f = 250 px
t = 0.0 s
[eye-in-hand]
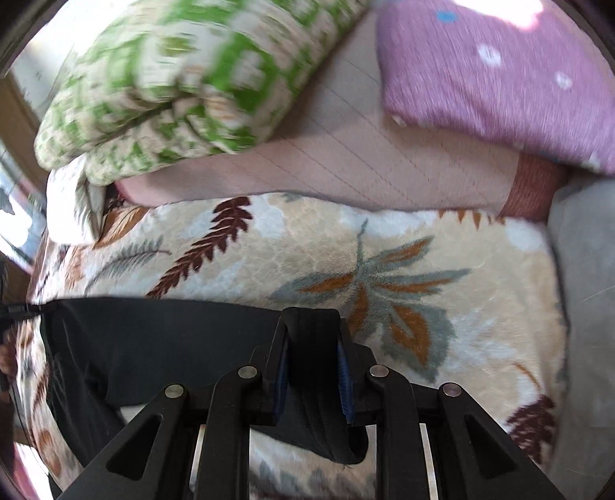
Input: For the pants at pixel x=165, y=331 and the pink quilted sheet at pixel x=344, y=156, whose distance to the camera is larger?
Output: the pink quilted sheet
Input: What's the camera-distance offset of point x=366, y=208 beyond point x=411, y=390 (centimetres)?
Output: 20 cm
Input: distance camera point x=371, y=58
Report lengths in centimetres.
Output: 15 cm
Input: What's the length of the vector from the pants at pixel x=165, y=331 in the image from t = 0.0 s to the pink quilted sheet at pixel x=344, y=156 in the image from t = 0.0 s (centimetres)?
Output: 23 cm
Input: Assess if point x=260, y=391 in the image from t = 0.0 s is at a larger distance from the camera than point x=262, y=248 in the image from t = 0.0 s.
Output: nope
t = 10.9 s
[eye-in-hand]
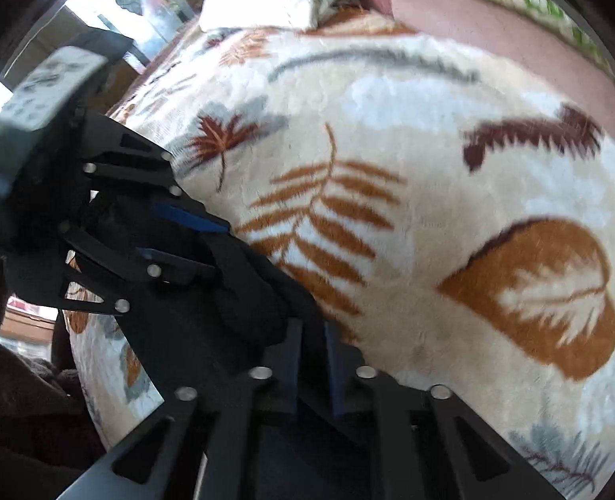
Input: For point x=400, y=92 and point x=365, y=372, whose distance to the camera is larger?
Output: point x=400, y=92
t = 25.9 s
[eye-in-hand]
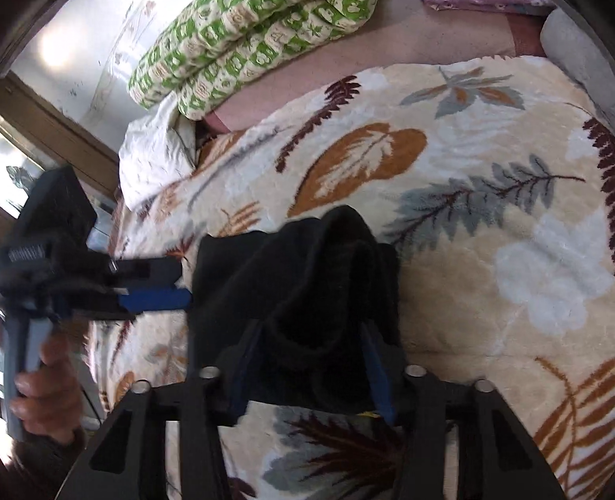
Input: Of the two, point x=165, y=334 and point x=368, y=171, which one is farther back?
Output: point x=165, y=334
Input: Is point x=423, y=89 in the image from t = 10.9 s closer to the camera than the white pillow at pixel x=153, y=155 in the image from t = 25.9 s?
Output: yep
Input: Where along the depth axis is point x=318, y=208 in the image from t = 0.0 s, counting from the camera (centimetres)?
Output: 26 cm
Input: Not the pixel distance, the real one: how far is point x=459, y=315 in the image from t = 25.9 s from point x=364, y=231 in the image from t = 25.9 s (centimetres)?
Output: 8 cm
